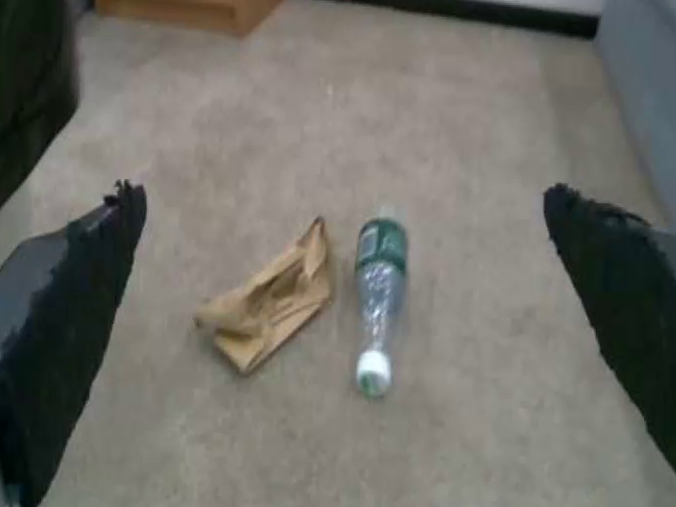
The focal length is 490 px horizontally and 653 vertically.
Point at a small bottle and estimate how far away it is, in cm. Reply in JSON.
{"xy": [379, 294], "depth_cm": 50.4}
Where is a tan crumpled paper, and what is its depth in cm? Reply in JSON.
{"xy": [271, 308], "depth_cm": 50.0}
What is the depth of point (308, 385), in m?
0.480
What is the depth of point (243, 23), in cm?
115.1
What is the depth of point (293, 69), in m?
1.030
